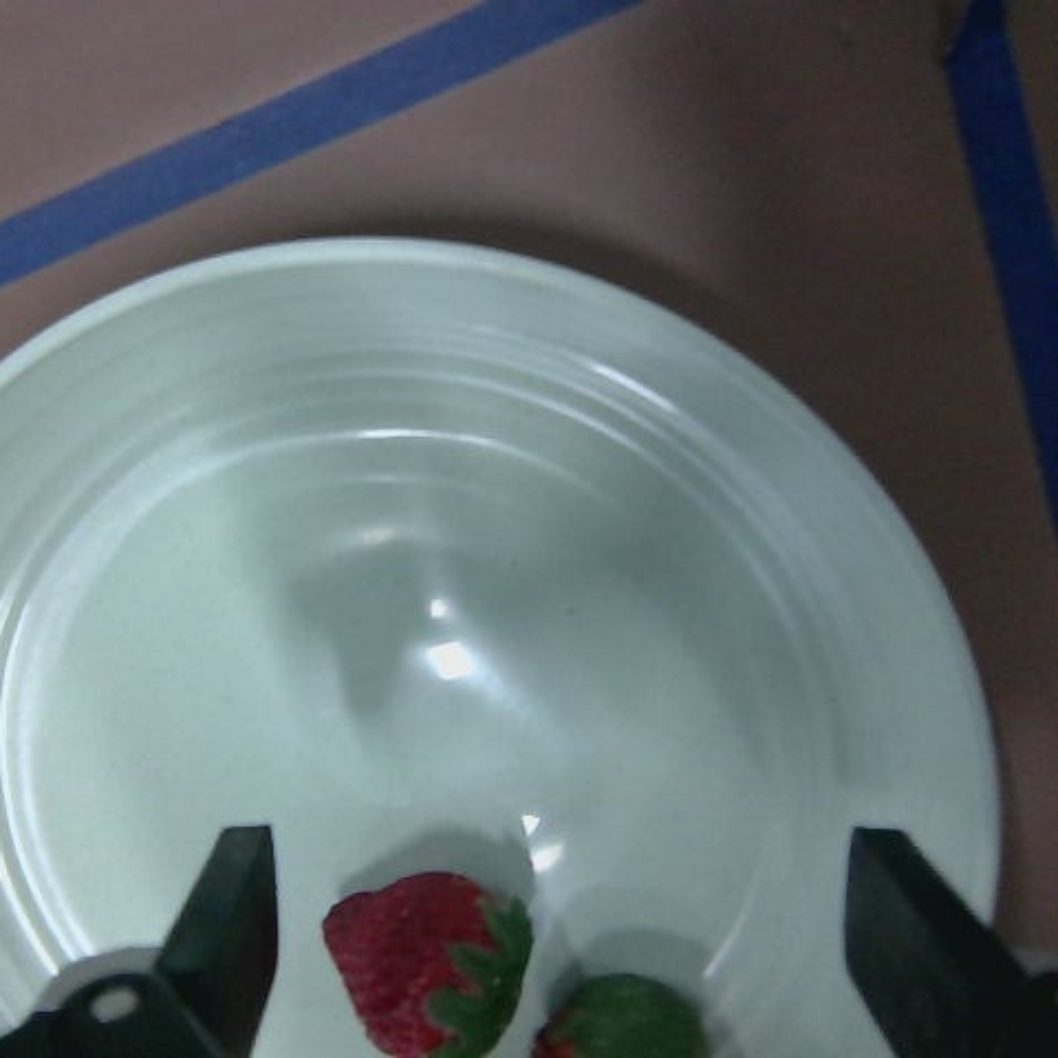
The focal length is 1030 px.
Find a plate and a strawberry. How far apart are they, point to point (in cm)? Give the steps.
Plate: at (417, 556), depth ≈ 17.6 cm
Strawberry: at (428, 948), depth ≈ 17.4 cm
Offset across the image ≈ 6.6 cm
Depth offset = 17.6 - 17.4 = 0.2 cm
Distance = sqrt(offset across the image^2 + depth offset^2) = sqrt(6.6^2 + 0.2^2) = 6.6 cm
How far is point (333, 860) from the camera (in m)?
0.19
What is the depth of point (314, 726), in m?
0.19
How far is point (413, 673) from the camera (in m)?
0.18
